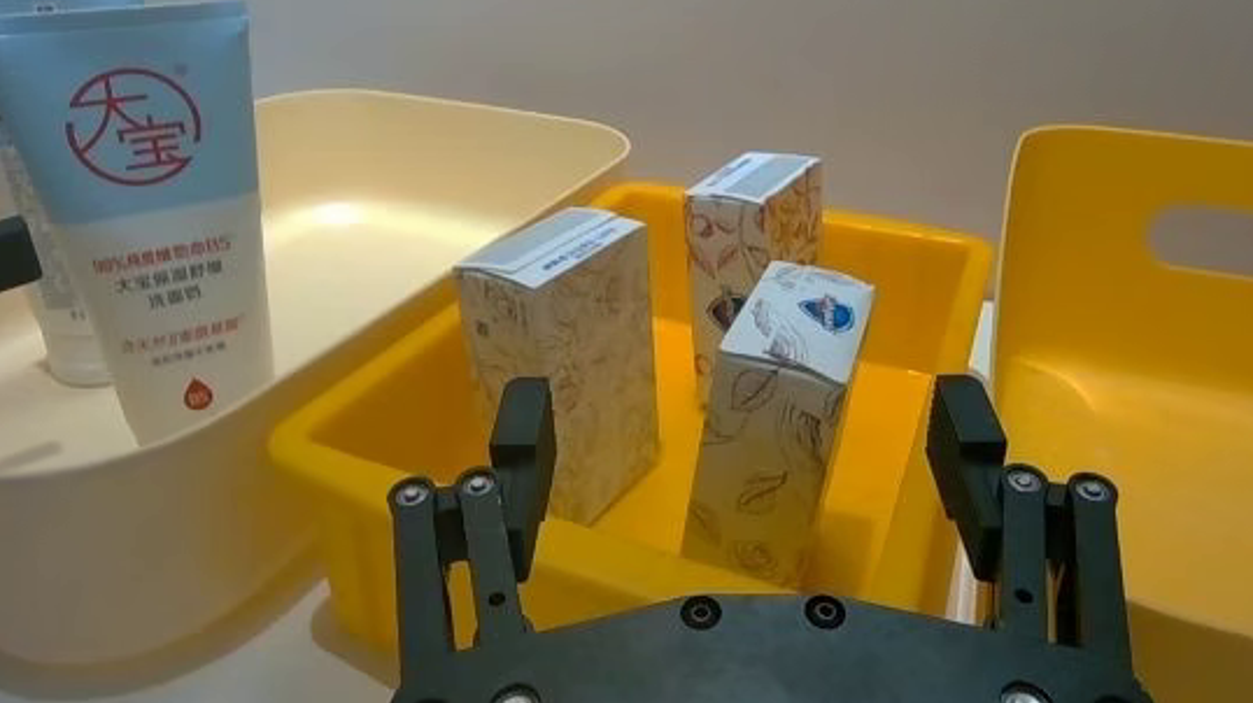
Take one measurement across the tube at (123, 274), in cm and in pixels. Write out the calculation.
Real size ≈ 14.5 cm
Edge pixels: (105, 11), (134, 431)
Size in the image = sqrt((134 - 105)^2 + (431 - 11)^2) = 421 px
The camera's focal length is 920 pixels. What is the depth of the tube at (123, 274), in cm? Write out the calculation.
Depth = focal length * real size / size in the image = 920 * 14.5 / 421 = 31.7 cm
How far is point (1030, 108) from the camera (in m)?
0.464
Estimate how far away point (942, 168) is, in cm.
49.2
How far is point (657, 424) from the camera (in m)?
0.352
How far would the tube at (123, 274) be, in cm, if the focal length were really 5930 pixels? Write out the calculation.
Depth = focal length * real size / size in the image = 5930 * 14.5 / 421 = 204.2 cm
